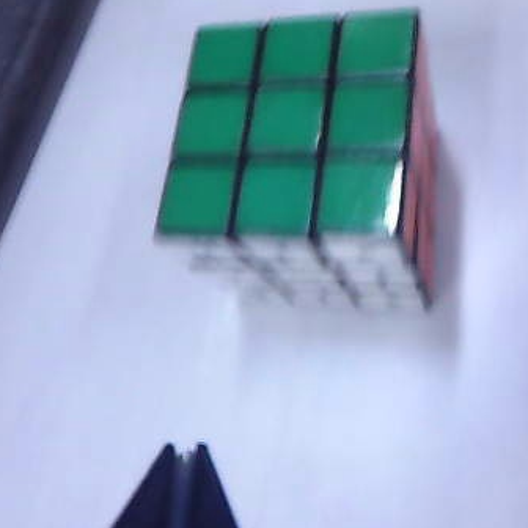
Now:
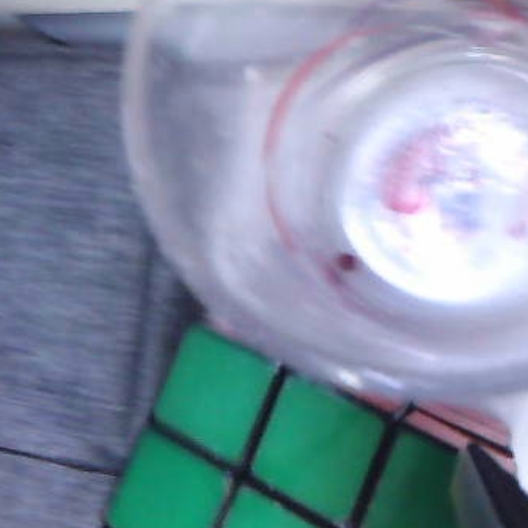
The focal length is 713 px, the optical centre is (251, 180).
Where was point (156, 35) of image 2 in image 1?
out of view
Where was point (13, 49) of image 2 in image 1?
out of view
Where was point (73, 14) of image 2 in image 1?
out of view
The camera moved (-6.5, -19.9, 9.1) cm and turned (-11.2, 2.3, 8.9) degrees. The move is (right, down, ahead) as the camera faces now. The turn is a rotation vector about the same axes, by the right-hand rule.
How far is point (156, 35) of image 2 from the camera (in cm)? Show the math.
Match in image 1: out of view, so can't triangulate
Estimated depth ≈ 10.6 cm
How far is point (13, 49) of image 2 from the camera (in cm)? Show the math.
Match in image 1: out of view, so can't triangulate
Estimated depth ≈ 19.1 cm
